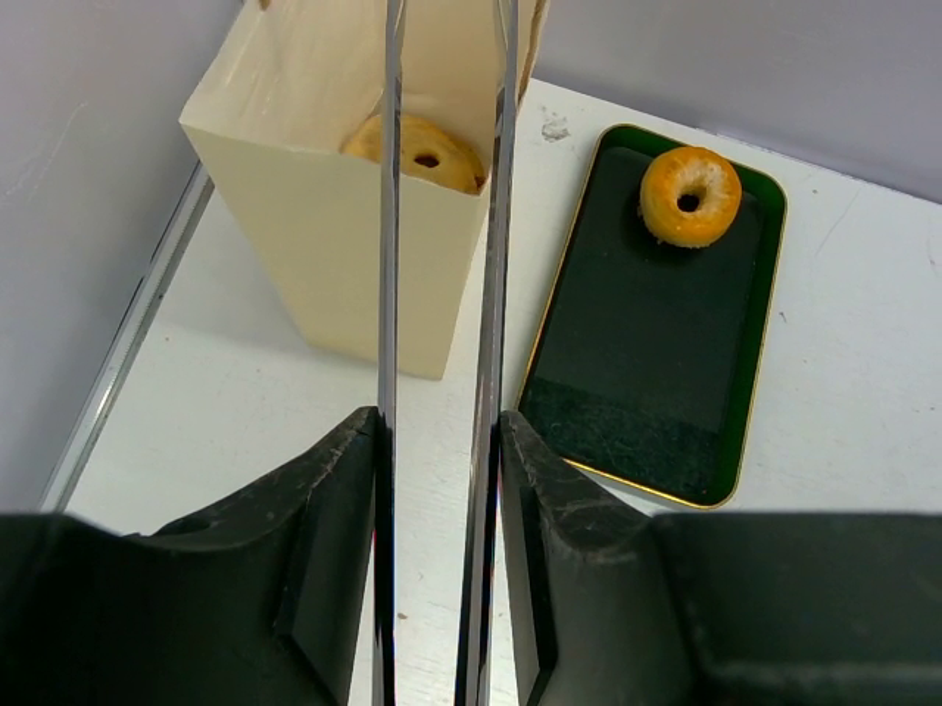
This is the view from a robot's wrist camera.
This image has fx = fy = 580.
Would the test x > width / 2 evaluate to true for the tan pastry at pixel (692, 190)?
Yes.

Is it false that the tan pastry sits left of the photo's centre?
Yes.

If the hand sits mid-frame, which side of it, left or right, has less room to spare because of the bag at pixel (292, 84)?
Left.

